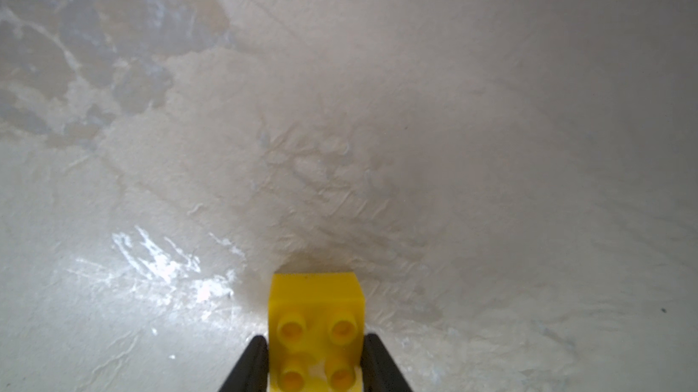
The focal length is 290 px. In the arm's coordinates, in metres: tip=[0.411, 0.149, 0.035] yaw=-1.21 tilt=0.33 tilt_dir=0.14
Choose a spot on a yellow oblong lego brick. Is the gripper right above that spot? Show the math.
Yellow oblong lego brick: at (316, 297)
Going straight down, the gripper lands at: (316, 355)
Error right in the picture ≈ 0.000 m
Error up in the picture ≈ 0.019 m
Picture right, in the arm's axes = (cos(yaw), sin(yaw)) = (cos(-1.21), sin(-1.21)) = (0.353, -0.936)
Picture up, in the arm's axes = (-sin(yaw), cos(yaw)) = (0.936, 0.353)
Move = error right × picture right + error up × picture up = 0.000 × (0.353, -0.936) + 0.019 × (0.936, 0.353) = (0.018, 0.007) m
Target = tip + move = (0.411, 0.149) + (0.018, 0.007) = (0.429, 0.156) m
Length of the move = √(0.018² + 0.007²) = 0.019 m
Lined up (within 0.02 m)? 0.019 < 0.02, so yes
